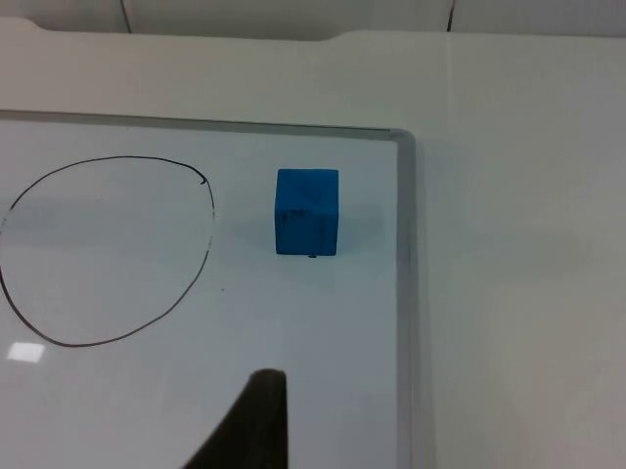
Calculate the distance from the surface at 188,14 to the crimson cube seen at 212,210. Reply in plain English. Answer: I don't see a crimson cube.
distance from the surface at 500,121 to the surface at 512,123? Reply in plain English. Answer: Estimated: 1.1 cm.
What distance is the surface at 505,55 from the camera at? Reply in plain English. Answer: Roughly 67.7 cm from the viewpoint.
